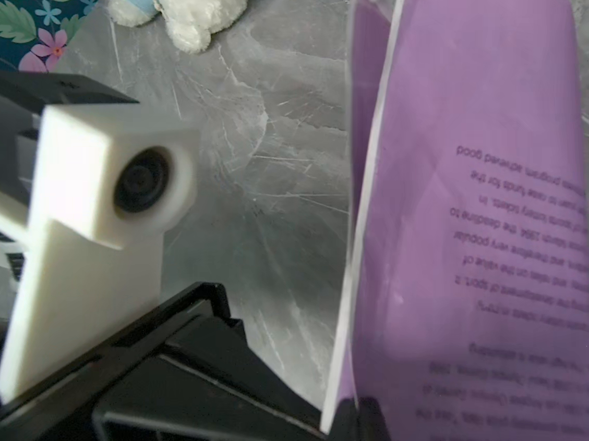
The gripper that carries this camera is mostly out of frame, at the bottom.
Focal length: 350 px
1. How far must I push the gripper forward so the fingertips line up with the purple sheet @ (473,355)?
1.3 centimetres or so.
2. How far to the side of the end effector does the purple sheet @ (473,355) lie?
Best guess: 3.6 centimetres to the right.
